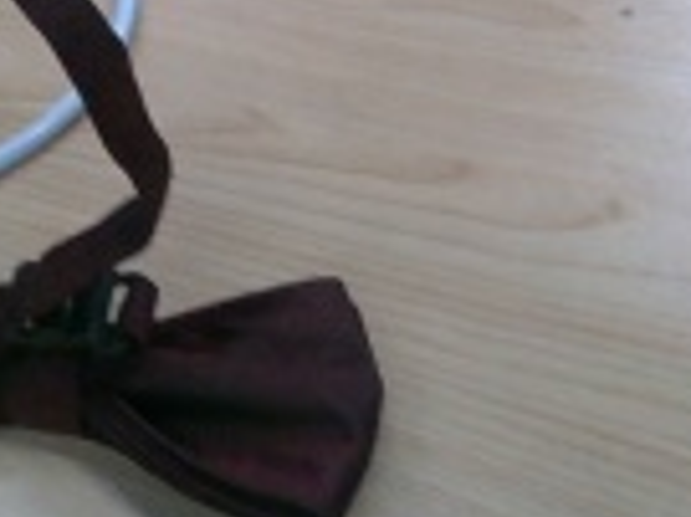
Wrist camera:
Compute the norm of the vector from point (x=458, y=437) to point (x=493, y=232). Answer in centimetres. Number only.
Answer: 4.9
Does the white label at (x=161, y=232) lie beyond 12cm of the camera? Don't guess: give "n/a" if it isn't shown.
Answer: n/a
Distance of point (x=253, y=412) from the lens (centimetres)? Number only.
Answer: 19.4
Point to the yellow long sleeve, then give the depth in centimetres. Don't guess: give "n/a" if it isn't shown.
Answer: n/a
